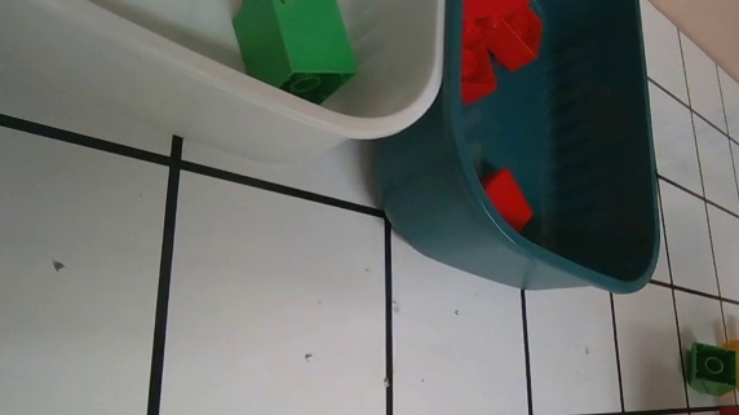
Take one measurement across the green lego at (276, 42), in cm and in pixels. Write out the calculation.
Actual span ≈ 4.4 cm
Opposite edges: (240, 54), (343, 22)
Apparent span = √((343 - 240)² + (54 - 22)²) = 108 px
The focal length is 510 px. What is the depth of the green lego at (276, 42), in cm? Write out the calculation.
Distance from the camera = focal length × actual span / apparent span = 510 × 4.4 / 108 = 20.8 cm
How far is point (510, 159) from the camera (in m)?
0.31
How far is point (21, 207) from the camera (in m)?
0.16
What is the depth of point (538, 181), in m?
0.33
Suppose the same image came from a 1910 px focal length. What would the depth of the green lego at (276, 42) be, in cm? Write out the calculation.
Distance from the camera = focal length × actual span / apparent span = 1910 × 4.4 / 108 = 77.8 cm
